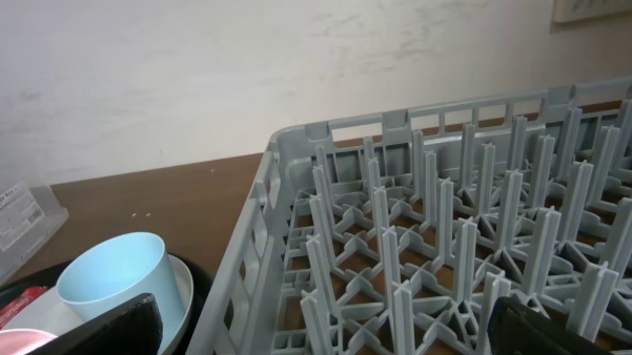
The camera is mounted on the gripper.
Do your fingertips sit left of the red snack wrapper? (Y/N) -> N
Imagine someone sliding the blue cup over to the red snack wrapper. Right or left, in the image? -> left
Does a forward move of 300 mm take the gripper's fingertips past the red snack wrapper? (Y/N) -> Y
